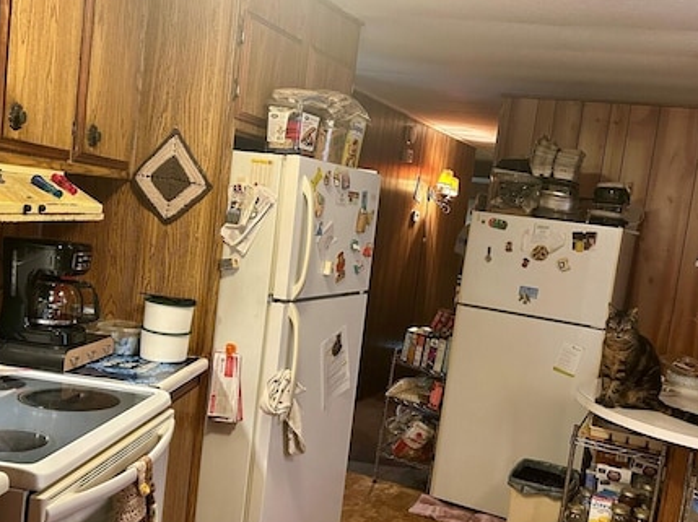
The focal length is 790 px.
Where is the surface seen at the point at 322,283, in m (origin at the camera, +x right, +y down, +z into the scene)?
(-0.09, 0.08, 2.73)

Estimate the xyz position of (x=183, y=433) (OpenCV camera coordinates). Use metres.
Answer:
(-0.52, 0.54, 2.45)

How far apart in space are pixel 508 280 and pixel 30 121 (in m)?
2.40

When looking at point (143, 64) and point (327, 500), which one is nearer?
point (143, 64)

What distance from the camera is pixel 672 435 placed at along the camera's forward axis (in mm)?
2497

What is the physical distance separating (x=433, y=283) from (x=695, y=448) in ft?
15.6

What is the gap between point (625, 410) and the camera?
275 centimetres

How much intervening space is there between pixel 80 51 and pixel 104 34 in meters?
0.14

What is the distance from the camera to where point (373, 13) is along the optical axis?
311cm

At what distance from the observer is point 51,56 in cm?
203

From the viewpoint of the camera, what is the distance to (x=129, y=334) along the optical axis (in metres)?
2.46

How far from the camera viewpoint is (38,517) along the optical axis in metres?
1.40

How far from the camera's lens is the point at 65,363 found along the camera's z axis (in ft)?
7.02

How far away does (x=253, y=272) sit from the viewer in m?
2.50

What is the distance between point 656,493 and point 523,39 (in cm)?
181

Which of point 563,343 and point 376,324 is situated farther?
point 376,324

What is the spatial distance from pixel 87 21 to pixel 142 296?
34.5 inches

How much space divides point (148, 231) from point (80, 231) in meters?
0.25

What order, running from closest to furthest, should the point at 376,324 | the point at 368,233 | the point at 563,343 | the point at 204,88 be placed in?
1. the point at 204,88
2. the point at 368,233
3. the point at 563,343
4. the point at 376,324

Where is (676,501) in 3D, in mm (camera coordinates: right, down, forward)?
(1123, 827, 2696)

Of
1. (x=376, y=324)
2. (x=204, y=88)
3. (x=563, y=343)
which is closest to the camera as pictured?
(x=204, y=88)

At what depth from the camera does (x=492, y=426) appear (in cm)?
380
